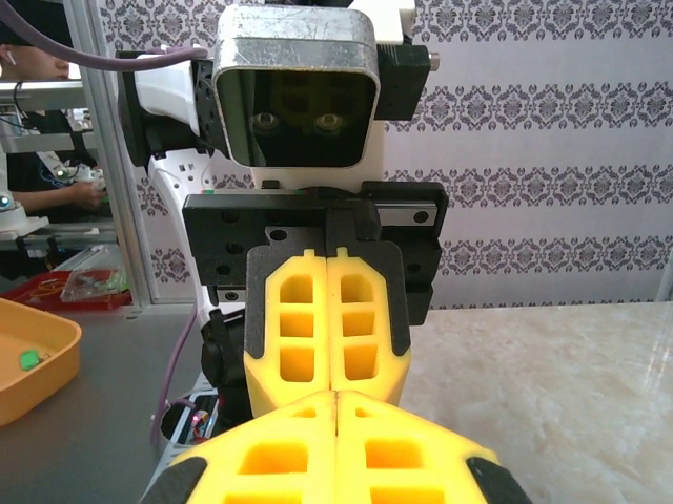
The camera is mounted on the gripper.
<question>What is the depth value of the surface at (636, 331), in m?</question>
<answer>0.654</answer>
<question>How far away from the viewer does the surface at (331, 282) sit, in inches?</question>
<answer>5.2</answer>
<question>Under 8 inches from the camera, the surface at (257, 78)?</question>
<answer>yes</answer>
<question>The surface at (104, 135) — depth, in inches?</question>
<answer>25.9</answer>
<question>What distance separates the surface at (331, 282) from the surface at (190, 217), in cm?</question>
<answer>5.7</answer>
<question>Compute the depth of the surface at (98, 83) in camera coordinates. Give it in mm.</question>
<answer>628</answer>
